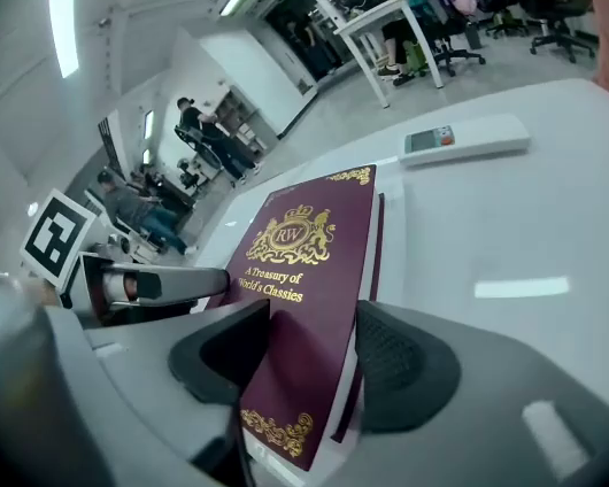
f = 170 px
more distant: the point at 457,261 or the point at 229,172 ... The point at 229,172.
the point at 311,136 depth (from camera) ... 6.2 feet.
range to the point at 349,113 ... 5.2 feet.
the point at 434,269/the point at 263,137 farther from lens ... The point at 263,137.
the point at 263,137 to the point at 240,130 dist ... 1.4 feet.
